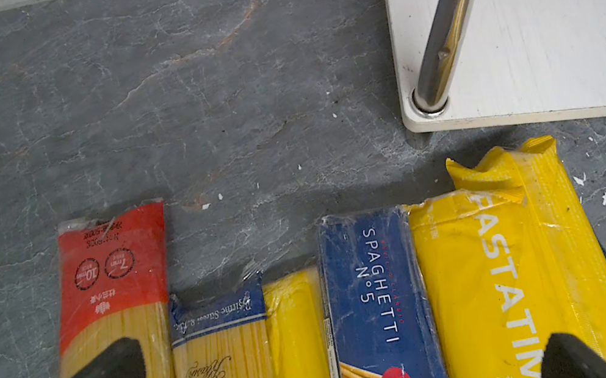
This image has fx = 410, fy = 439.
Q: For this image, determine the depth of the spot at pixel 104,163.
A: 15.7 inches, roughly.
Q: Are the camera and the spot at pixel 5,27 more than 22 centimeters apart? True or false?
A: true
